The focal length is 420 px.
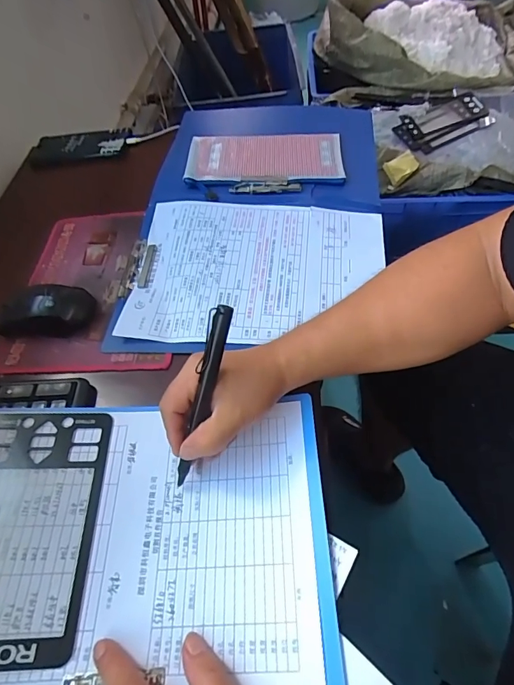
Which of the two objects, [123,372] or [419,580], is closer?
[123,372]

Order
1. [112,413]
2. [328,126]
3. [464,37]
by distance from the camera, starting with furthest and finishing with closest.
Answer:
1. [464,37]
2. [328,126]
3. [112,413]

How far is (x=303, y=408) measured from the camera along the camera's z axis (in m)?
0.396

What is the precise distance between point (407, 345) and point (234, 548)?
0.218 m

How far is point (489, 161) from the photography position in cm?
100.4

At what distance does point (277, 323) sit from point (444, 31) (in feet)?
4.211

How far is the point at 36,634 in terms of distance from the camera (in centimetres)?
31.3

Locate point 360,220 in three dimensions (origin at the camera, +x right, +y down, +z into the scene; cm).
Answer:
(13.2, -15.6, 53.2)

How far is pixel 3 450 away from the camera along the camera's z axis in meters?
0.382

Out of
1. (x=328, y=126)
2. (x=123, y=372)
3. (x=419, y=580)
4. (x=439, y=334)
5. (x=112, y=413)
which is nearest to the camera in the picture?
(x=439, y=334)

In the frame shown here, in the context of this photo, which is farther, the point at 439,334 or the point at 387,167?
the point at 387,167

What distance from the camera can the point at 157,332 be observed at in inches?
18.29

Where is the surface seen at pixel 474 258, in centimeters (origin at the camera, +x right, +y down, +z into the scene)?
(17.4, -6.7, 33.2)

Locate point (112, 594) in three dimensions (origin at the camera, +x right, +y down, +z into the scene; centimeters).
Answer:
(-11.0, 19.2, 32.9)

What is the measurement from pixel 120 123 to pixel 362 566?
4.235 ft

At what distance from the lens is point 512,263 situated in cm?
31.2

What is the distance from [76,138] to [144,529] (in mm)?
654

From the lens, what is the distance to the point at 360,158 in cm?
61.3

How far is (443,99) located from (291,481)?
1189 millimetres

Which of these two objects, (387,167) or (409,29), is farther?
(409,29)

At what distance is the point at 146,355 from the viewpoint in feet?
1.493

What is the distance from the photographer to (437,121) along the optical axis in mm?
1039

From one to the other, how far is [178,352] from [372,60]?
115.5cm
